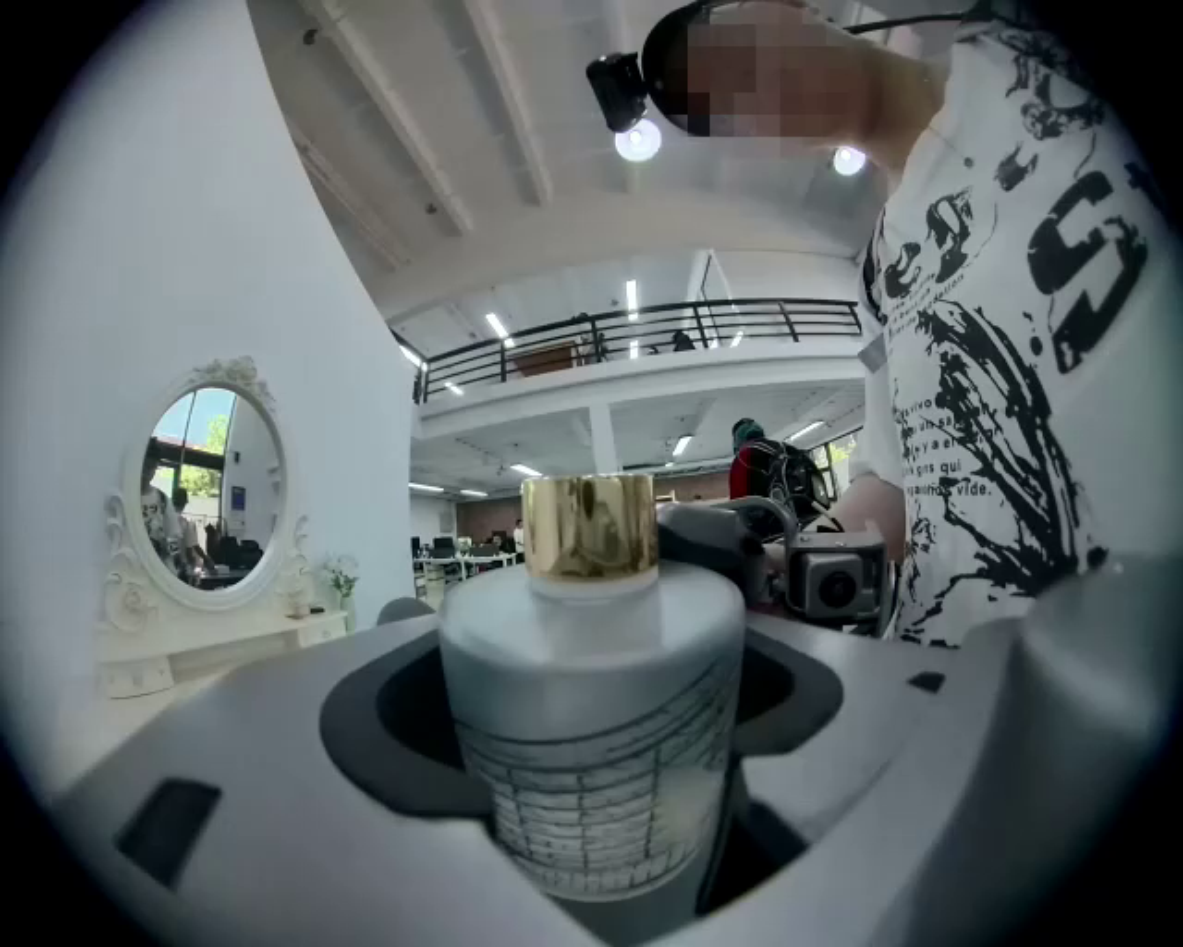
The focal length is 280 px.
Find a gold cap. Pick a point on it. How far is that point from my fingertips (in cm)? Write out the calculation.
Where the fingertips would meet: pixel (610, 601), depth: about 11.0 cm
Gold cap: pixel (588, 526), depth: about 6.9 cm
Forward = object depth - fingertip depth = 6.9 - 11.0 = -4.1 cm
Right of the fingertips: about -0.9 cm
Down from the fingertips: about -4.0 cm
Straight-line distance = sqrt(forward^2 + right^2 + down^2) = sqrt((-4.1)^2 + (-0.9)^2 + (-4.0)^2) = 5.8 cm
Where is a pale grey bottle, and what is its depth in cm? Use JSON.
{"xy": [594, 724], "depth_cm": 4.6}
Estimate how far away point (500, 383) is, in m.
3.32
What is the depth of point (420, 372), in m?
4.18
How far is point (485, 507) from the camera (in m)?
6.46
